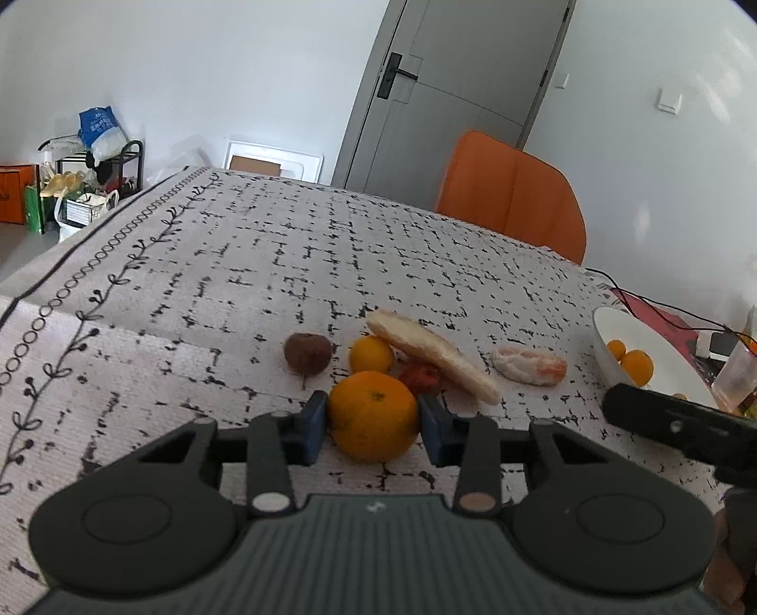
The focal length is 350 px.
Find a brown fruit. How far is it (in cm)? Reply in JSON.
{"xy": [306, 351], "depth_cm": 17.9}
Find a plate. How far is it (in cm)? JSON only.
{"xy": [674, 372], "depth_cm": 30.2}
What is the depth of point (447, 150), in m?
1.568
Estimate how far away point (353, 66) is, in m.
1.288
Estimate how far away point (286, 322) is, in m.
0.212
